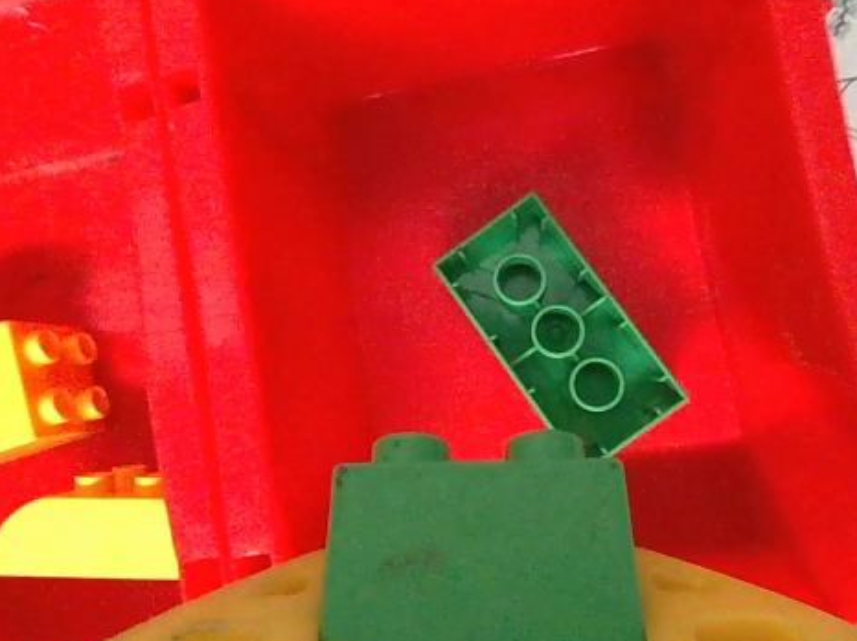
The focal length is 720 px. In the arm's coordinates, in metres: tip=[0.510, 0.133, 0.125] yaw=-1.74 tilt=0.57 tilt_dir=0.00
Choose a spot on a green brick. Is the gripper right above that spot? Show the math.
Green brick: at (484, 627)
Where the gripper would land: (479, 588)
Offset right in the picture ≈ 0.004 m
Offset up in the picture ≈ 0.005 m, after correcting for the viewing angle (in raw pixels, the point is below the landing spot)
Picture right, in the arm's axes = (cos(yaw), sin(yaw)) = (cos(-1.74), sin(-1.74)) = (-0.168, -0.986)
Picture up, in the arm's axes = (-sin(yaw), cos(yaw)) = (0.986, -0.168)
Move = offset right × picture right + offset up × picture up = 0.004 × (-0.168, -0.986) + 0.005 × (0.986, -0.168) = (0.004, -0.005) m
Goal = tip + move = (0.510, 0.133) + (0.004, -0.005) = (0.514, 0.128) m
Length of the move = √(0.004² + (-0.005)²) = 0.006 m
Lined up (within 0.02 m)? 0.006 < 0.02, so yes
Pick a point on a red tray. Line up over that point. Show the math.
Red tray: at (398, 54)
Where the gripper would land: (479, 588)
Offset right in the picture ≈ -0.026 m
Offset up in the picture ≈ 0.112 m
Picture right, in the arm's axes = (cos(yaw), sin(yaw)) = (cos(-1.74), sin(-1.74)) = (-0.168, -0.986)
Picture up, in the arm's axes = (-sin(yaw), cos(yaw)) = (0.986, -0.168)
Move = offset right × picture right + offset up × picture up = -0.026 × (-0.168, -0.986) + 0.112 × (0.986, -0.168) = (0.115, 0.007) m
Goal = tip + move = (0.510, 0.133) + (0.115, 0.007) = (0.625, 0.140) m
Length of the move = √(0.115² + 0.007²) = 0.115 m
Lined up already (within 0.02 m)? 0.115 ≥ 0.02, so no
